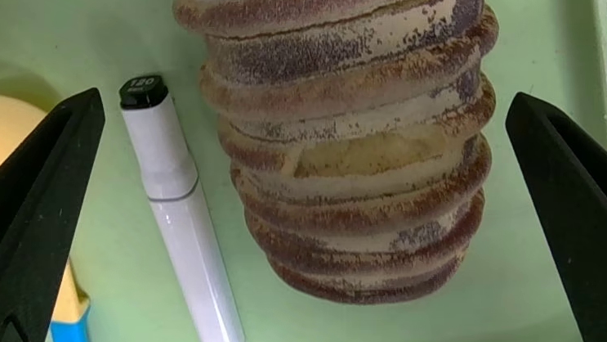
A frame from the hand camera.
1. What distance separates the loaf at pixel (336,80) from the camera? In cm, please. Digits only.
10.2
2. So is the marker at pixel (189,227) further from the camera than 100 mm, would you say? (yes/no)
Yes.
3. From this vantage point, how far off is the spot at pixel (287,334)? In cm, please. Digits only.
22.3
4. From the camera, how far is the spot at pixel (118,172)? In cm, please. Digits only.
18.7
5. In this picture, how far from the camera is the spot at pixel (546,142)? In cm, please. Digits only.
11.4
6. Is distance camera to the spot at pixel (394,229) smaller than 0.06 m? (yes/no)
No.
